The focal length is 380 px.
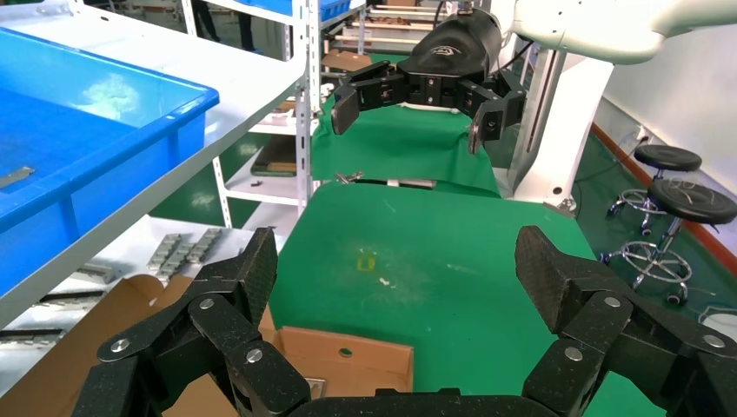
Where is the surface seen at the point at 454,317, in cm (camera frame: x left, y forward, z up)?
(-13.1, 58.4, -16.1)

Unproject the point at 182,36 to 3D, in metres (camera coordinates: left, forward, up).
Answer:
(0.331, 0.662, 0.312)

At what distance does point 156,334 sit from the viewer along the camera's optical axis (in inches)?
3.80

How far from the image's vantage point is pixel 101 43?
1.906ft

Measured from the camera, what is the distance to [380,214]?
80.4 cm

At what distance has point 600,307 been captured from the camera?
10.3 centimetres

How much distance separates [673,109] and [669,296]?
4.672ft

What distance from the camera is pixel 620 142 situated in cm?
299.2

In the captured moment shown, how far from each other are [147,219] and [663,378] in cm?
104.3

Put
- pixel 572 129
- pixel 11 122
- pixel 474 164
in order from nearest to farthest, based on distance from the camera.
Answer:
pixel 11 122 → pixel 474 164 → pixel 572 129

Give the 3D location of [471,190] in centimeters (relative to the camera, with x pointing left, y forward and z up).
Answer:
(-33.0, 122.7, 7.3)

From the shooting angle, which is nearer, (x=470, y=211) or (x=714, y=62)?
(x=470, y=211)

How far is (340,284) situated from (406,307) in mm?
116

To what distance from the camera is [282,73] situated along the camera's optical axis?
0.620 m

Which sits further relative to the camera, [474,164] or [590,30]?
[474,164]

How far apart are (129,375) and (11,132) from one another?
0.443 meters

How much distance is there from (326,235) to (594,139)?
3419mm

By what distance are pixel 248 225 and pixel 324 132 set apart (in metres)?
0.833

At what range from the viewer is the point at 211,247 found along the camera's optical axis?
0.861 meters

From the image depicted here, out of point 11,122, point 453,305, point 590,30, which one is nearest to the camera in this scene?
point 11,122

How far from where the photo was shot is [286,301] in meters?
0.594

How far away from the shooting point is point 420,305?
0.600m

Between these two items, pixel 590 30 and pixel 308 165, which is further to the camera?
pixel 308 165
